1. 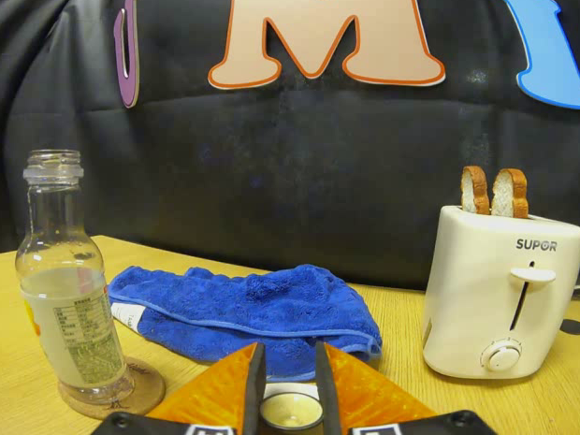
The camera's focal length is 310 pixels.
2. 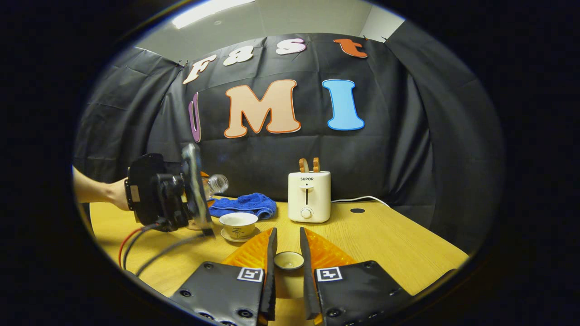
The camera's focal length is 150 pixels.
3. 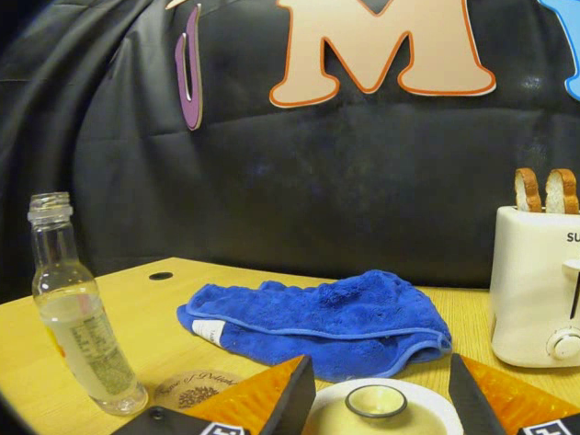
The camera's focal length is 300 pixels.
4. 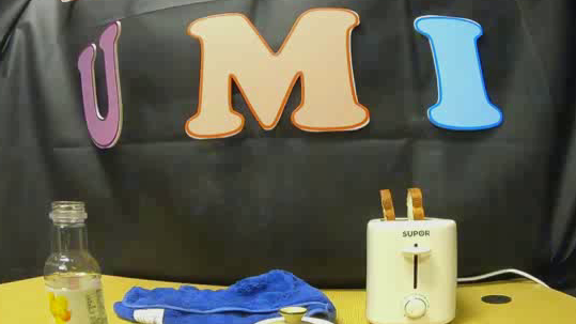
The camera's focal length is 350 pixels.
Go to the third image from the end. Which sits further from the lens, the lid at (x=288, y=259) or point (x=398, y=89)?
Probably point (x=398, y=89).

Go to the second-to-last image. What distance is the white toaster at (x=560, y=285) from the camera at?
150 mm or so.

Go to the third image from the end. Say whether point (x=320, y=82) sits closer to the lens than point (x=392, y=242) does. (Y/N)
N.

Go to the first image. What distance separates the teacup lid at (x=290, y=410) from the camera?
Around 100 mm.

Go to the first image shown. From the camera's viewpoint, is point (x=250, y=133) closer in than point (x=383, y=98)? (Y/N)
N.

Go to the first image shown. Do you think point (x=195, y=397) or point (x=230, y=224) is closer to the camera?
The closer one is point (x=195, y=397).

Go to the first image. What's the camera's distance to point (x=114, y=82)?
It's 548 mm away.

